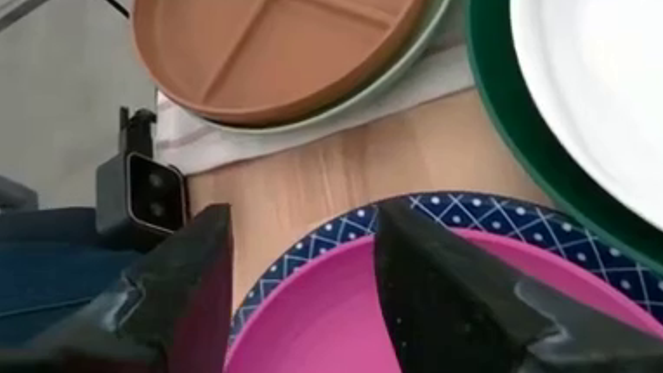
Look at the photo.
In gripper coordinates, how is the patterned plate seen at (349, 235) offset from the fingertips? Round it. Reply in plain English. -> Relative to the gripper's fingertips, the patterned plate seen at (349, 235) is positioned 3 cm right, 8 cm down and 12 cm forward.
